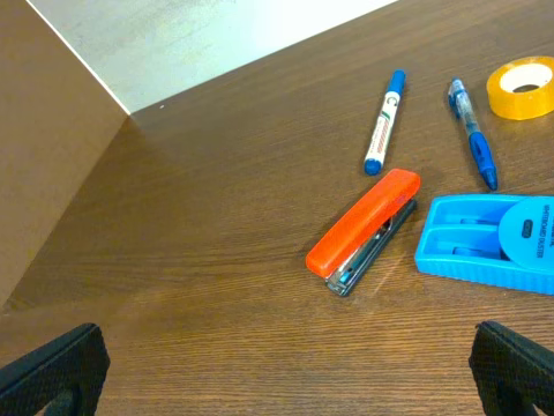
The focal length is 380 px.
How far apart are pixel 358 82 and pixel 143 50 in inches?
15.97

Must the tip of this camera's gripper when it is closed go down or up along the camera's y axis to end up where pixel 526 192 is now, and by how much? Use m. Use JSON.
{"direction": "up", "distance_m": 0.044}

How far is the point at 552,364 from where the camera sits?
0.221ft

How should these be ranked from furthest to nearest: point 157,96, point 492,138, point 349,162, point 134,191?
point 157,96, point 134,191, point 349,162, point 492,138

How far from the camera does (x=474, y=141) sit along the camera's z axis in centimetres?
27.8

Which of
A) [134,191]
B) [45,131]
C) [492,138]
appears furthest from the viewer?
[45,131]

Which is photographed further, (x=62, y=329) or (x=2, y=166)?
(x=2, y=166)

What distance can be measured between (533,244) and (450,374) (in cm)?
8.4

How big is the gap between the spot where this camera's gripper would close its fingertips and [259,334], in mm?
189

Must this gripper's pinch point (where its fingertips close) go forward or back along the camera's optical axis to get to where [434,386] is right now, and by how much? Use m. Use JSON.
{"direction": "forward", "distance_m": 0.103}

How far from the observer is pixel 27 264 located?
1.701 ft

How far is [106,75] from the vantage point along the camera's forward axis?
69.5 centimetres

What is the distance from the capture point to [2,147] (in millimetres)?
529

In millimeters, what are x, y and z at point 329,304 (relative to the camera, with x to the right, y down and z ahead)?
(37, 68, 262)

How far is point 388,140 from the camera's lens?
0.330 meters

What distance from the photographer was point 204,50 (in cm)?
62.4

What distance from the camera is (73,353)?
8.3cm

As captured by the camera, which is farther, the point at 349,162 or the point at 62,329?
the point at 62,329

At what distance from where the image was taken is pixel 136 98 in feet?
2.363

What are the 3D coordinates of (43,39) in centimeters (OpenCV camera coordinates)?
(-38.3, -27.6, 62.8)

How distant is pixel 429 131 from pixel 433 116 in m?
0.020

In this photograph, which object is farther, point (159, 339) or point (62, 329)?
point (62, 329)

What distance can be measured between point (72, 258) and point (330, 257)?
37.8cm

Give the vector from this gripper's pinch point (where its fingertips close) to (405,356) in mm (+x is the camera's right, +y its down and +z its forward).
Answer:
(72, 53, 120)

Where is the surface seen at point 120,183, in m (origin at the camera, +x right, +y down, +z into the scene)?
(-0.227, -0.036, 0.555)

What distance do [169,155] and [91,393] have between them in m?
0.476

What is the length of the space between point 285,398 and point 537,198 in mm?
194
